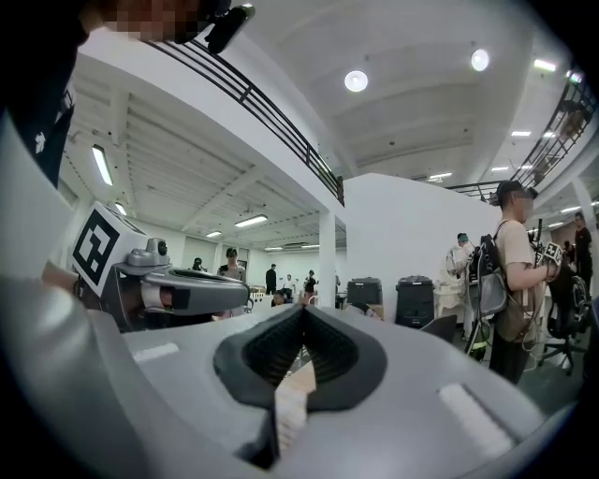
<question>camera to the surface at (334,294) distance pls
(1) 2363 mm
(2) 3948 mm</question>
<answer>1</answer>
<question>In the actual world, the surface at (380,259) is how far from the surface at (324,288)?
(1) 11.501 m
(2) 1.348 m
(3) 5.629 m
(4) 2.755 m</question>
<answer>2</answer>
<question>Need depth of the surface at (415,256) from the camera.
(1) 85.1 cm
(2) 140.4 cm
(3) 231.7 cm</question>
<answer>3</answer>
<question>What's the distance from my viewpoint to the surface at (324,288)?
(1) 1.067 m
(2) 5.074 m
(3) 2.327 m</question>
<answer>3</answer>
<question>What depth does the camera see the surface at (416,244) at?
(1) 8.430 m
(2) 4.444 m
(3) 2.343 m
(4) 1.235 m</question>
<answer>3</answer>
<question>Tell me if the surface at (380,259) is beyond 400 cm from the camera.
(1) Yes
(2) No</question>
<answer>2</answer>
